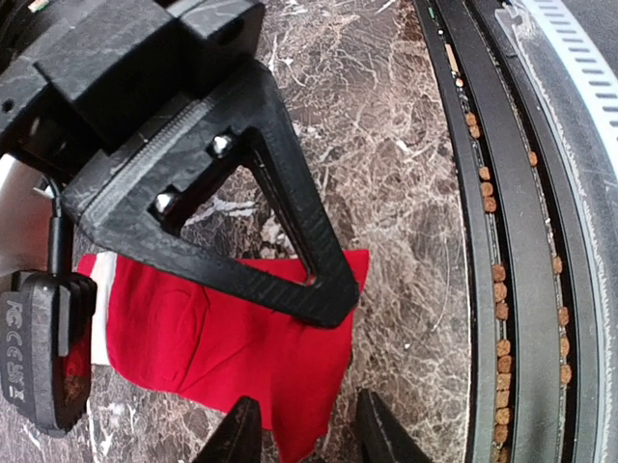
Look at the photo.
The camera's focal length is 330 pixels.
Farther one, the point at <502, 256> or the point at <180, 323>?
the point at <180, 323>
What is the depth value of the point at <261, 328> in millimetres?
149 mm
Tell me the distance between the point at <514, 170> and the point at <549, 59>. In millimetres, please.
94 mm
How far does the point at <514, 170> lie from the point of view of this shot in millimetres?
139 mm
